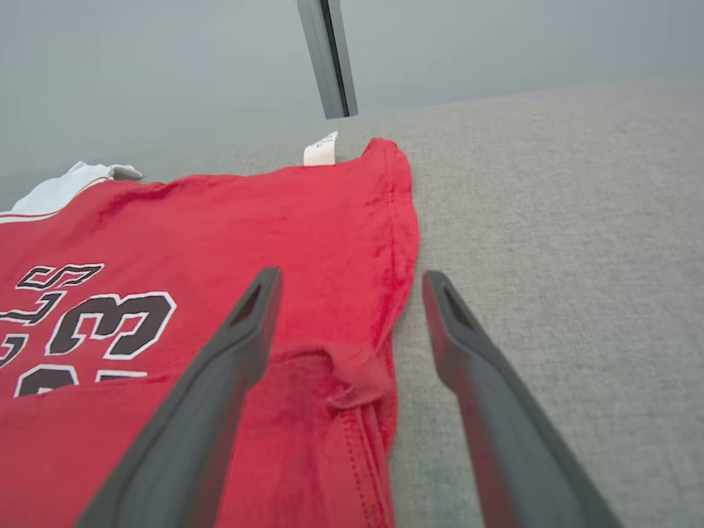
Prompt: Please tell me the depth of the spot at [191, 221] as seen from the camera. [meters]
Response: That's 0.254 m.

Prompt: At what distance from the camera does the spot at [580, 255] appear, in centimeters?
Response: About 18.1 cm.

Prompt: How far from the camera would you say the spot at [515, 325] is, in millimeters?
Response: It's 162 mm away.

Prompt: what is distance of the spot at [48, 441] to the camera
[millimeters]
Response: It's roughly 158 mm from the lens.

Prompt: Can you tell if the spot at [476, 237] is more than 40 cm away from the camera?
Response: Nope

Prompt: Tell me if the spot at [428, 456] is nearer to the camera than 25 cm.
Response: Yep

